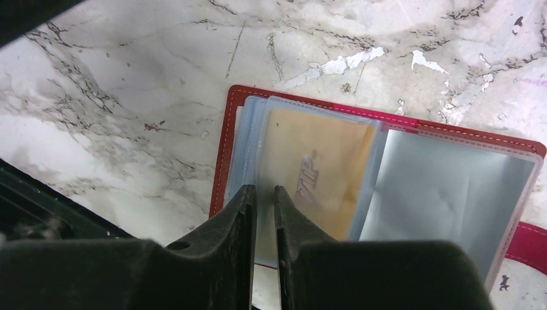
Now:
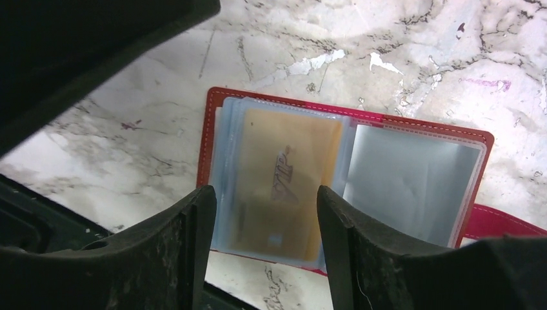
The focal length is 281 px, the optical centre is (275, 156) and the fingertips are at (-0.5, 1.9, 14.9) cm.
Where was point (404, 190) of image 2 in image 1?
[439, 203]
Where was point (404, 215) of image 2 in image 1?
[439, 231]
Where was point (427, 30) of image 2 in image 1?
[479, 25]
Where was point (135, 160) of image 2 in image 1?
[158, 162]
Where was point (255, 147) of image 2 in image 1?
[279, 150]
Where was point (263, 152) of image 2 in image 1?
[288, 156]
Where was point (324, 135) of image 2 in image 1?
[353, 139]
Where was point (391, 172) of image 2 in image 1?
[425, 183]
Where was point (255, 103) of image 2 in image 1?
[282, 103]
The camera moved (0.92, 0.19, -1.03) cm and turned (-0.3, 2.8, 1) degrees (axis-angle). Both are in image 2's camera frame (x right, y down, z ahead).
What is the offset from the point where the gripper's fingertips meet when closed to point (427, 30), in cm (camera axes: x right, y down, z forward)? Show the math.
In image 1: (479, 25)
Lens distortion: small
Corrected for the turn = (479, 25) rotated by (0.3, -2.8, -1) degrees = (457, 24)
Disparity in x = 457 − 427 = 30 px
Pixels from centre = 457 − 275 = 182 px
Depth = (focal length × move right − pixels from centre × move ahead) ÷ disparity = (281 × 0.92 − 182 × (-1.03)) ÷ 30 = (258.52 − (-187.46)) ÷ 30 = 445.98 ÷ 30 = 14.9 cm
Right of the camera ≈ 8.2 cm
Down from the camera ≈ -6.8 cm
From the fingertips = (right, down, depth) − fingertips = (8.2, -6.8, 14.9) − (-0.5, 1.9, 14.9) = (8.7, -8.7, 0.0) cm
Between the fingers? no
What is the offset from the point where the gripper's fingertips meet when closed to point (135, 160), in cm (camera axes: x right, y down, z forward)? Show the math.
In image 1: (158, 162)
Lens distortion: small
Corrected for the turn = (158, 162) rotated by (0.3, -2.8, -1) degrees = (142, 163)
Disparity in x = 142 − 135 = 7 px, too small to triangulate
Estimated depth ≈ 18.2 cm
Right of the camera = (x − centre x) × depth ÷ focal length = (135 − 275) × 18.2 ÷ 281 = -9.1 cm
Down from the camera = (y − centre y) × depth ÷ focal length = (160 − 156) × 18.2 ÷ 281 = 0.3 cm
From the fingertips = (right, down, depth) − fingertips = (-9.1, 0.3, 18.2) − (-0.5, 1.9, 14.9) = (-8.6, -1.6, 3.3) cm
Between the fingers? no
